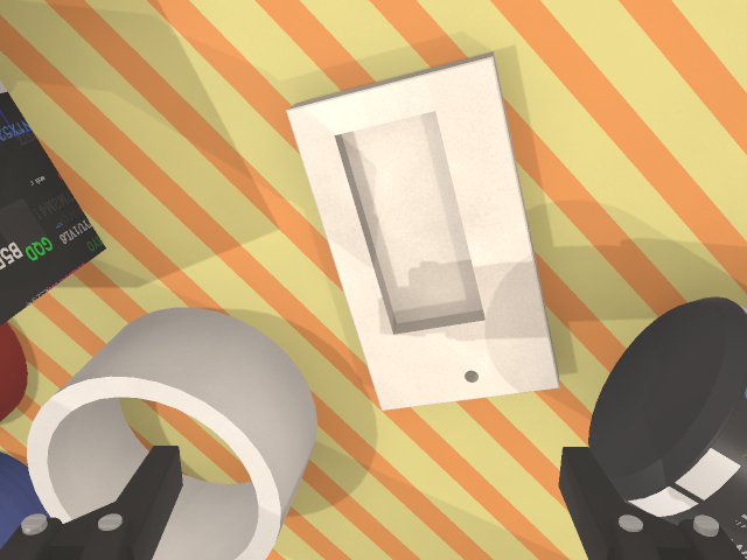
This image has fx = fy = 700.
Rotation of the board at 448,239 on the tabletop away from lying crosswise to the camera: 74 deg
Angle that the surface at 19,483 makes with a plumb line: 9 deg
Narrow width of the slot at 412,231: 32 mm
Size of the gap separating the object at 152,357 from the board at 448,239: 29 mm
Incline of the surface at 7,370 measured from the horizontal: 90 deg
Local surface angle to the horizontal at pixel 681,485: 10 deg
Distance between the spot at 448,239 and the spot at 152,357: 104 mm
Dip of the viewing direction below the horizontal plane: 63 deg
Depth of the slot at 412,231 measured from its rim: 8 mm
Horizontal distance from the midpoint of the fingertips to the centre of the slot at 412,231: 34 mm
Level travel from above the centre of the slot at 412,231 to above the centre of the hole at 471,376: 56 mm
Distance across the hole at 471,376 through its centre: 5 mm
